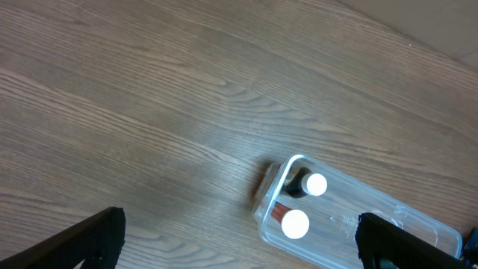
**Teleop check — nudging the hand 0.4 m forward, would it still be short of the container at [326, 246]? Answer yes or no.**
No.

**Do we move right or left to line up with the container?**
Right.

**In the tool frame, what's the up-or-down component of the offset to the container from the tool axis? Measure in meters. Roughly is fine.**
0.31 m down.

